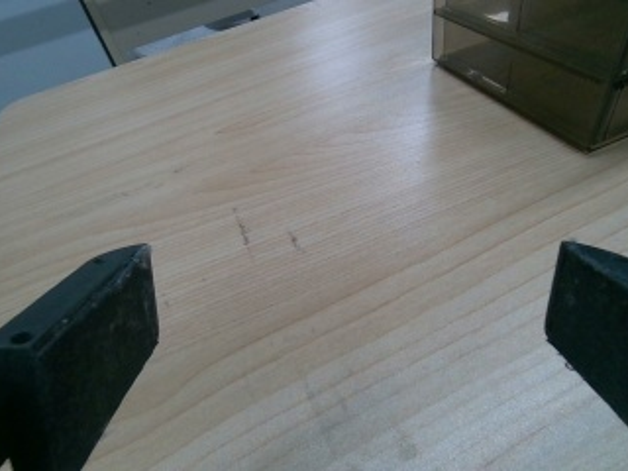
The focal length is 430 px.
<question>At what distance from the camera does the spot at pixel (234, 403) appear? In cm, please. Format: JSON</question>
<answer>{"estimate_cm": 14.8}</answer>
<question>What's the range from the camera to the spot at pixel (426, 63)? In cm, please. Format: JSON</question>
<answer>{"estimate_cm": 29.8}</answer>
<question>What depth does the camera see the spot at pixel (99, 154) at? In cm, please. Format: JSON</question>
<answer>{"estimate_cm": 28.1}</answer>
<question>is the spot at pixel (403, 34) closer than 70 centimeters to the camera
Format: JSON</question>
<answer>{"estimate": true}</answer>
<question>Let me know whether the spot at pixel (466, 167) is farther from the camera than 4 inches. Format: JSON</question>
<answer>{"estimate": true}</answer>
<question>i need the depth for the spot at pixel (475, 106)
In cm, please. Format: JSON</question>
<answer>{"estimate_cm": 25.1}</answer>
